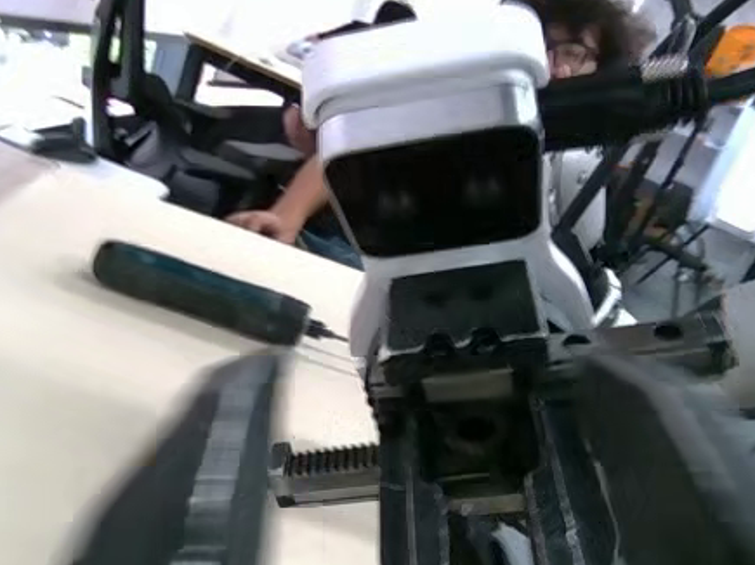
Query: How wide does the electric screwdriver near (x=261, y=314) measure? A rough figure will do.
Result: Looks like 4 cm.
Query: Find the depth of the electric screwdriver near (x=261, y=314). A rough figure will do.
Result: Somewhere near 53 cm.
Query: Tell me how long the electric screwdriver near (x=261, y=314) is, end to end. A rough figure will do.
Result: Approximately 19 cm.
